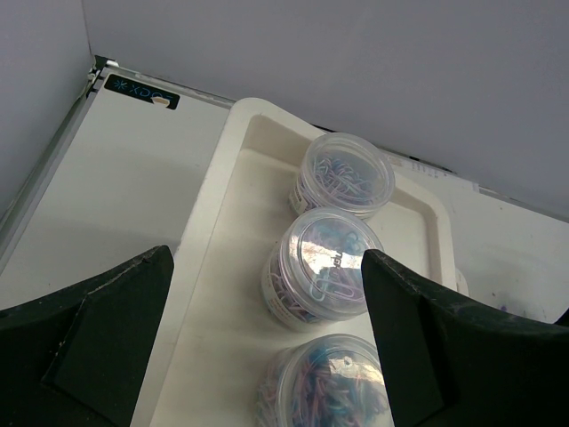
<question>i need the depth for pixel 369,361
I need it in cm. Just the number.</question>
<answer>16.2</answer>
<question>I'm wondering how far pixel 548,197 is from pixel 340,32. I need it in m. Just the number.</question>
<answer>0.617</answer>
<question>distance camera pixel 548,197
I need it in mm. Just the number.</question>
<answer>766</answer>
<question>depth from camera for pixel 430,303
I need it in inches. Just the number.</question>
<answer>3.4</answer>
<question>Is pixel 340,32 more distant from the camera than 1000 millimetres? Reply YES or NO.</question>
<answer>NO</answer>
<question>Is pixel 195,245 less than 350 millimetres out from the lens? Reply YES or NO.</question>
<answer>YES</answer>
